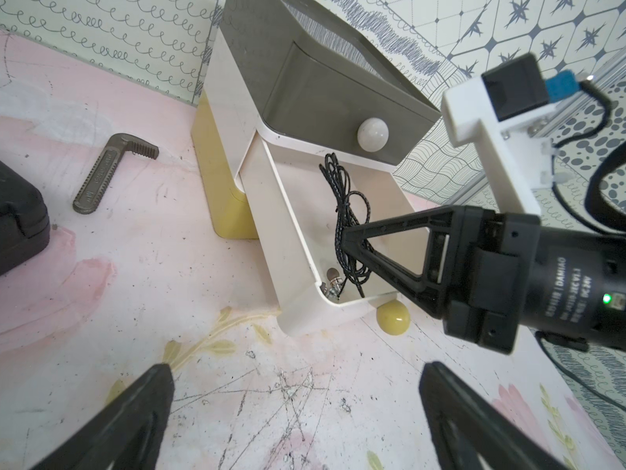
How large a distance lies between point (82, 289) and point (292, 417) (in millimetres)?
206

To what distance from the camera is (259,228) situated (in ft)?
0.772

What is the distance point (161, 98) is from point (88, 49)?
0.123m

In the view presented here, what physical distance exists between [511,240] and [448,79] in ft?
1.835

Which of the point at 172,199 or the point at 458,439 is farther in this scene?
the point at 172,199

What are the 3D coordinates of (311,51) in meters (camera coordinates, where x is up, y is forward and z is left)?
(0.120, 0.182, 0.002)

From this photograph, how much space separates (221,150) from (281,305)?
0.602ft

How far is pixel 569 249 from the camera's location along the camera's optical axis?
146 millimetres

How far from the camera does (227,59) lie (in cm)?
28.2

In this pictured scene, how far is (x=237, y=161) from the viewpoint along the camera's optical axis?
0.259 meters

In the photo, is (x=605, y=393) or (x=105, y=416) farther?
(x=605, y=393)

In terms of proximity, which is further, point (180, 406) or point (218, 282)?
point (218, 282)

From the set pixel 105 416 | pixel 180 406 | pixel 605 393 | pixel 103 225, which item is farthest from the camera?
pixel 605 393

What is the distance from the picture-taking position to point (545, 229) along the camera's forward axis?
15.8cm

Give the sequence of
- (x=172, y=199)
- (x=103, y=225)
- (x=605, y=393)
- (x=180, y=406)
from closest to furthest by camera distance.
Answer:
(x=180, y=406)
(x=103, y=225)
(x=172, y=199)
(x=605, y=393)

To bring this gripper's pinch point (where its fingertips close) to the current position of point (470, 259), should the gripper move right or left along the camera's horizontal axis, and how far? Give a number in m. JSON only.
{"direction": "right", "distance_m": 0.094}

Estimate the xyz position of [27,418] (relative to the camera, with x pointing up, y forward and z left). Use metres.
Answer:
(-0.106, 0.153, 0.176)

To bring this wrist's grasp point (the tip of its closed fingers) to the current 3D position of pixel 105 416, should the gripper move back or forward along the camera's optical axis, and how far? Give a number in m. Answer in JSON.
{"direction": "back", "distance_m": 0.030}

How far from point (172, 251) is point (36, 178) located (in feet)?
0.451

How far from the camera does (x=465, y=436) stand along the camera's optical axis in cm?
7.8

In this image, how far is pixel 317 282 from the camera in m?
0.174

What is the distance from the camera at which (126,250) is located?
24.2 cm

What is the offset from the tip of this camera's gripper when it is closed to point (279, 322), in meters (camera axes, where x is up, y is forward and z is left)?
(-0.015, 0.108, 0.020)

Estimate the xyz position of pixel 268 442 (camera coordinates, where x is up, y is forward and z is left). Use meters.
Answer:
(-0.160, 0.219, 0.037)

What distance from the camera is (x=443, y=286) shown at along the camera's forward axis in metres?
0.162

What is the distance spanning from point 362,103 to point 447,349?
0.369 metres

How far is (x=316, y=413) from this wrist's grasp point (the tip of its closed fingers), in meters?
0.193
